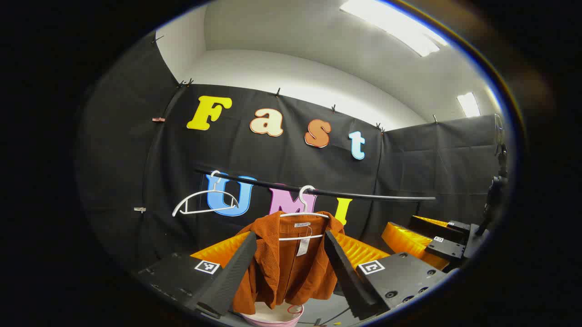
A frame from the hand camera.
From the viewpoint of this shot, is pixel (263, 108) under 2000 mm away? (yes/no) yes
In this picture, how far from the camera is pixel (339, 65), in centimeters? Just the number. 151.0
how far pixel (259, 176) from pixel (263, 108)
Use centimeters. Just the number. 56.0
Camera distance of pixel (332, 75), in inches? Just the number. 60.2
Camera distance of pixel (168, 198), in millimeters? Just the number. 720
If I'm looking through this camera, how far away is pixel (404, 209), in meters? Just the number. 0.709
